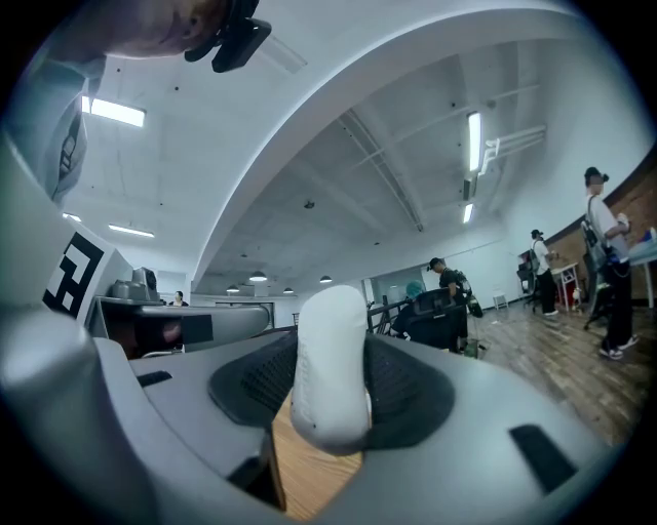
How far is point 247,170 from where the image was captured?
0.722 m

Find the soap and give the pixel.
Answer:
[331, 363]

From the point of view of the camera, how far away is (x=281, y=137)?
0.587 meters

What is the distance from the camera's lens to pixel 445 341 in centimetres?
100.7

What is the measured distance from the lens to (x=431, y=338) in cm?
103.2

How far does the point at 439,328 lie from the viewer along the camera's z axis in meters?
1.018

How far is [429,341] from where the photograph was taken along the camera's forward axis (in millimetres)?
1036

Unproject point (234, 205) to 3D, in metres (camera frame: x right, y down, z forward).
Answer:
(-0.675, -0.392, 0.955)

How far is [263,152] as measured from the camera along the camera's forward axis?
640 millimetres

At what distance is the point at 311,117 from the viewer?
515 millimetres
